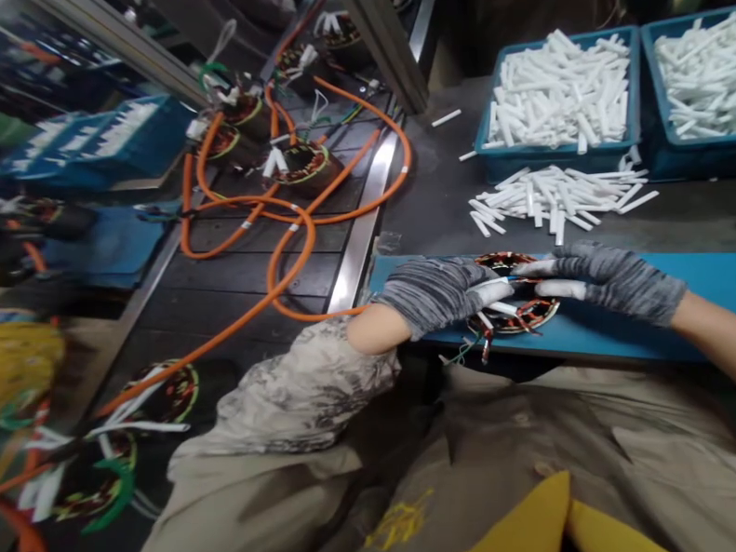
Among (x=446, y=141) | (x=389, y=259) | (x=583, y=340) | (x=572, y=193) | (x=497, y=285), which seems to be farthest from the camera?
(x=446, y=141)

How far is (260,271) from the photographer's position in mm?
641

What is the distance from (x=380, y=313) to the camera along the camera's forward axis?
0.246m

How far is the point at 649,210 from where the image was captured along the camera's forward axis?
0.297 m

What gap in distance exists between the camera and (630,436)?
20.9 centimetres

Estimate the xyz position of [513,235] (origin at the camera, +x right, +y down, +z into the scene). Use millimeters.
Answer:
(204, -76, 379)

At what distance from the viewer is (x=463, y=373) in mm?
492

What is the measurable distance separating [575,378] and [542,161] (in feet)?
1.346

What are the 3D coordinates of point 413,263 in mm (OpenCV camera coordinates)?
(42, -14, 266)

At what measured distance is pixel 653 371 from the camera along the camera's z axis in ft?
1.091

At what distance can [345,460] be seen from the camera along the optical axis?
0.301 metres

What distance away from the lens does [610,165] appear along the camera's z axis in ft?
0.980

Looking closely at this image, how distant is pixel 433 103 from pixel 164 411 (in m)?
0.807

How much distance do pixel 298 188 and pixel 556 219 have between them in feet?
1.646

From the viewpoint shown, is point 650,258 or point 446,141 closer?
point 650,258

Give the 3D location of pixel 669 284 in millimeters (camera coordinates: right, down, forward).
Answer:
(234, 10, 178)

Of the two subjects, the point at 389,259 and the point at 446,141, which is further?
the point at 446,141

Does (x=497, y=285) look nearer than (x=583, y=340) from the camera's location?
Yes

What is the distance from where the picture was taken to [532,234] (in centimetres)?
36.2

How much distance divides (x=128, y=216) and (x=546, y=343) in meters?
1.046

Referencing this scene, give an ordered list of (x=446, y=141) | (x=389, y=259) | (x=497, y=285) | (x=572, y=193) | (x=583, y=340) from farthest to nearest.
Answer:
(x=446, y=141) → (x=389, y=259) → (x=572, y=193) → (x=583, y=340) → (x=497, y=285)

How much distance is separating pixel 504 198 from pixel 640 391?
392mm

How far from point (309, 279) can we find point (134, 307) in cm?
42.5
